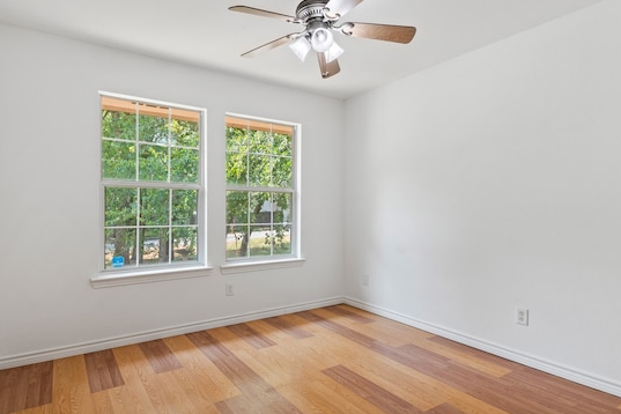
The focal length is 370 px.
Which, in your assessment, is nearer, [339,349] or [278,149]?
[339,349]

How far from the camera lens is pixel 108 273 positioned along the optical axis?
312 cm

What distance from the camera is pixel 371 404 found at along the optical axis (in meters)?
2.28

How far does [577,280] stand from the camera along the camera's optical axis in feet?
8.60

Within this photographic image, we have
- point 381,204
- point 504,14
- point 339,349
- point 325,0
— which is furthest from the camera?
point 381,204

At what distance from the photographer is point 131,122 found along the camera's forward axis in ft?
10.7

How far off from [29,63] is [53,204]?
107cm

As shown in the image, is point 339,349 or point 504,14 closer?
point 504,14

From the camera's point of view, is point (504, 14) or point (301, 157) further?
point (301, 157)

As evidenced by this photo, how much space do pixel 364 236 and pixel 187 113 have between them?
7.65 feet

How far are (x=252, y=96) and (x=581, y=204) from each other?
3001 mm

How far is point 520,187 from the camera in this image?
9.61 feet

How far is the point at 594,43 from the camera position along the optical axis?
2538 mm

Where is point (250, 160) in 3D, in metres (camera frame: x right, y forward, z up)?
(-0.66, 4.02, 0.51)

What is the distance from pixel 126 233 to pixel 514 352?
334cm

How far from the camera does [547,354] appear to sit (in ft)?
9.06

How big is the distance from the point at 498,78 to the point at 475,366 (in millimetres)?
2260

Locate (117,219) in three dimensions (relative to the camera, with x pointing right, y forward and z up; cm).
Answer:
(-169, 320, -11)

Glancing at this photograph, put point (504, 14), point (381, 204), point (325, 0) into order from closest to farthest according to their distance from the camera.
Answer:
point (325, 0) → point (504, 14) → point (381, 204)

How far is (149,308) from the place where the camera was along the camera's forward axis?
3267 millimetres

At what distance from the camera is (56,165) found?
9.35 ft

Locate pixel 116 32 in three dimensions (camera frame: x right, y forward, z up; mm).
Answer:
(-1493, 2806, 1336)

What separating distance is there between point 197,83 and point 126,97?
2.17 feet
